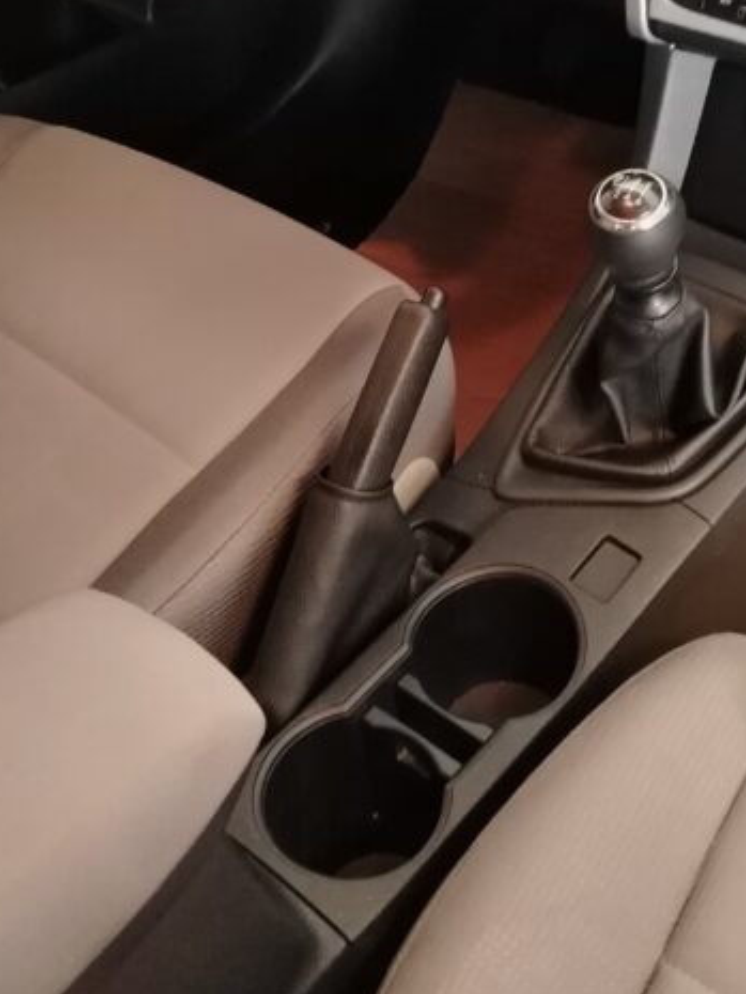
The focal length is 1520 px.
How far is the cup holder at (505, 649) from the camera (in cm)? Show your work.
Endpoints: (410, 649), (581, 649)
Actual size ≈ 8.2 cm
Apparent size = 581 − 410 = 171 px
Distance from the camera = focal length × actual size / apparent size = 1520 × 8.2 / 171 = 72.9 cm
